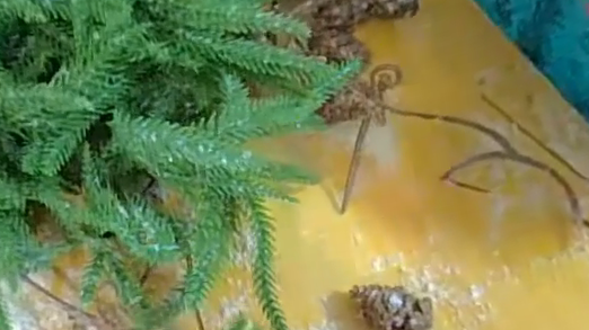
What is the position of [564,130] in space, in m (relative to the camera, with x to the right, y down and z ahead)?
(0.136, -0.017, 0.354)

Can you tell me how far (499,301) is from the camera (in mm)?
310

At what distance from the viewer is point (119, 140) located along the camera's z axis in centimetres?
27.8

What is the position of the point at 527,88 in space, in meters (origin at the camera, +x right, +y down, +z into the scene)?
(0.121, -0.040, 0.367)

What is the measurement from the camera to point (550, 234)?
32.9cm

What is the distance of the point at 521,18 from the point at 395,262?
6.10 inches

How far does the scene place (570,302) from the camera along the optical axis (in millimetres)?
314

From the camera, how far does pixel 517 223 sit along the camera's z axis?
1.082 ft

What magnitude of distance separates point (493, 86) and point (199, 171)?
0.584ft

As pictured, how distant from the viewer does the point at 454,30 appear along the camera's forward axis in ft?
1.261

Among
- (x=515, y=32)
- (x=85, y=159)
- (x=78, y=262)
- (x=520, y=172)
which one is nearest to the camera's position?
(x=85, y=159)

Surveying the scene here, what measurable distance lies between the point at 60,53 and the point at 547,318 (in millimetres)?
244

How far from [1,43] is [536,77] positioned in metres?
0.269

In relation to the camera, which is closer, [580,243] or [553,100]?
[580,243]

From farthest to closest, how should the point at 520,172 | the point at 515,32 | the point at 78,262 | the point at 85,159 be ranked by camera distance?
the point at 515,32 > the point at 520,172 > the point at 78,262 > the point at 85,159

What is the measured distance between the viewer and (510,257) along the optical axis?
12.66 inches

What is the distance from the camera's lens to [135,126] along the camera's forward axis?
0.939 ft

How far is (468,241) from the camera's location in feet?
1.063

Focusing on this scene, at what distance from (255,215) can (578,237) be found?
15.9cm

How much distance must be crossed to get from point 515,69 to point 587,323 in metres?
0.139

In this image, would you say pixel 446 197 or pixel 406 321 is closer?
pixel 406 321

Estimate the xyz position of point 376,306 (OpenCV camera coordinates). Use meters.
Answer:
(0.035, 0.061, 0.287)
